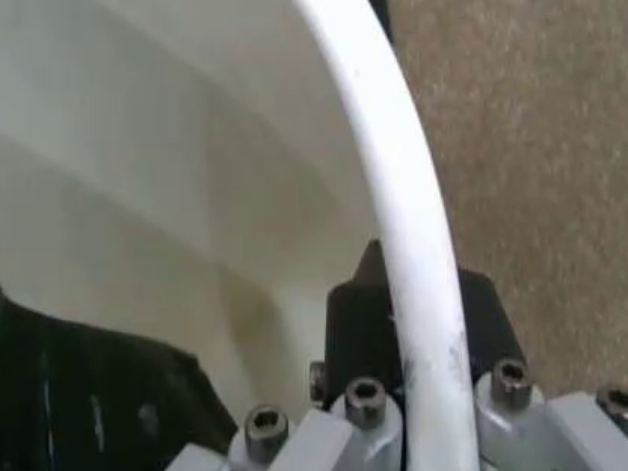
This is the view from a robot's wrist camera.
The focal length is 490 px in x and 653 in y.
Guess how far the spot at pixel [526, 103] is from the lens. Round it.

about 35 cm

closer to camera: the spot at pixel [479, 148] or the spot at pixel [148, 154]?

the spot at pixel [148, 154]

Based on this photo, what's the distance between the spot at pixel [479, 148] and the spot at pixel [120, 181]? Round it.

about 25 cm

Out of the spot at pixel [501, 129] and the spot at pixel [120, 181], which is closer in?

the spot at pixel [120, 181]

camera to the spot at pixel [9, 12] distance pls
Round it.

about 17 cm

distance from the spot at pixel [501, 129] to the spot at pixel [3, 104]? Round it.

about 30 cm

